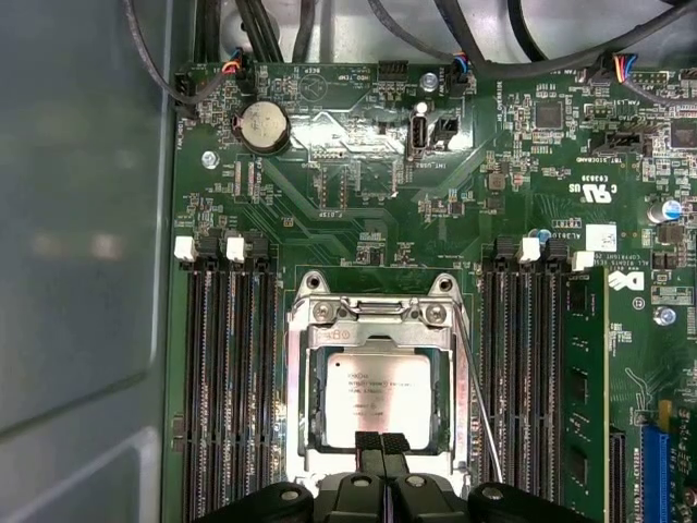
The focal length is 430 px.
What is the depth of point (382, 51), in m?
0.201
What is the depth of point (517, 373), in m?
0.178
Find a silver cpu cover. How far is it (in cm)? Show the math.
Pixel: (388, 345)
Edges: (286, 380), (468, 383)
Apparent size = √((468 - 286)² + (383 - 380)²) = 182 px
Actual size ≈ 7.6 cm
Distance = focal length × actual size / apparent size = 430 × 7.6 / 182 = 18.0 cm
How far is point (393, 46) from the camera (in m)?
0.202
